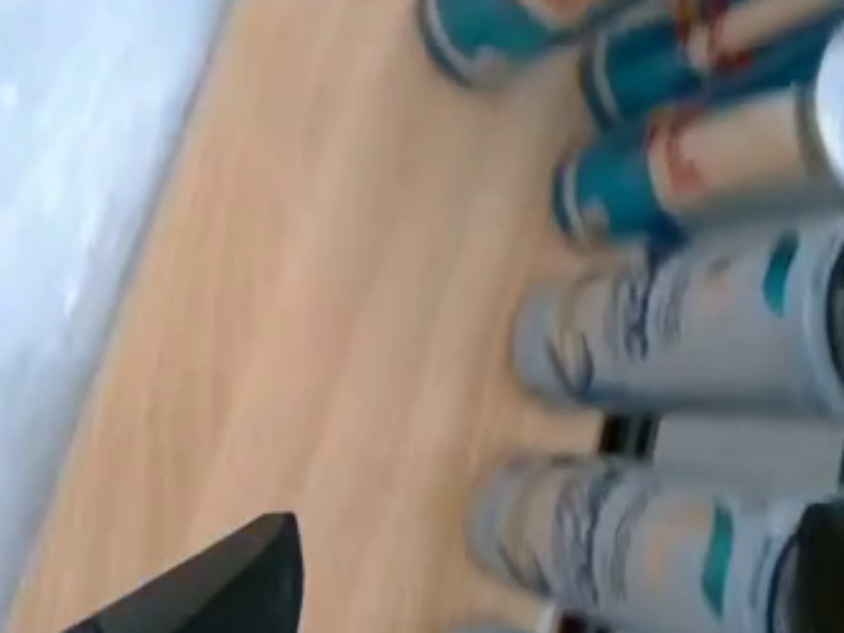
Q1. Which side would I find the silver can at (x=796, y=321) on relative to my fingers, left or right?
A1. Pretty sure it's right.

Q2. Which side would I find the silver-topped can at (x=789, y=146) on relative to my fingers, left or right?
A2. Pretty sure it's right.

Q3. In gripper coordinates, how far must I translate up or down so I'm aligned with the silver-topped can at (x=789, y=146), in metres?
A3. You'd move 0.047 metres up.

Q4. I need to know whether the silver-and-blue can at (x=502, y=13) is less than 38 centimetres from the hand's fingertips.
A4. yes

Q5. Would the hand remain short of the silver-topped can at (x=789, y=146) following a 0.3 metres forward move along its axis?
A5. no

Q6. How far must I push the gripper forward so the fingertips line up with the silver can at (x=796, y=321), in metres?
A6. That'd be 0.112 metres.

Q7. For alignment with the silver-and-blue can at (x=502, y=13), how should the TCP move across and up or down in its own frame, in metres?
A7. It's 0.002 metres right and 0.088 metres up.

